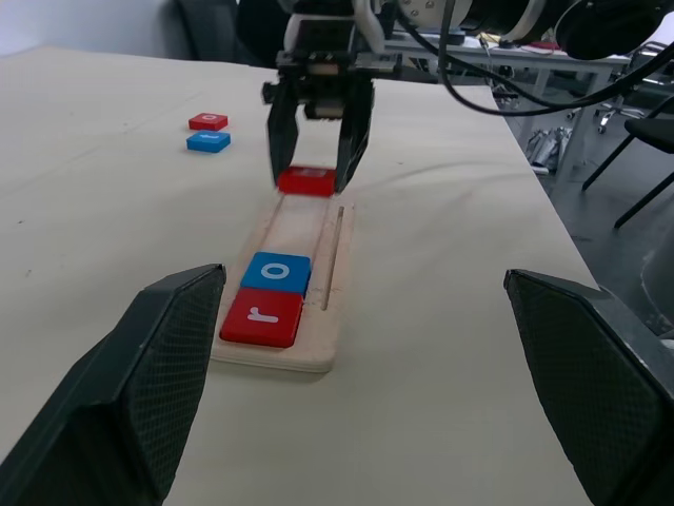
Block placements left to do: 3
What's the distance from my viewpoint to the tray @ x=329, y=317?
About 21 cm
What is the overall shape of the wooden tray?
Rectangular with rounded corners.
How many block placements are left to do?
There are 3 block placements left to do.
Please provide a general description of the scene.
A robotic gripper at the top of the image holds a red block over the far end of a wooden tray on a pale table, and the tray already contains one blue and one red block. Two more blocks, one red and one blue, lie on the table to the left. The dark fingers of a second gripper are open in the foreground, and a chair and another table are visible in the background.
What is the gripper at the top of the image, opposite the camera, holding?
A red block.
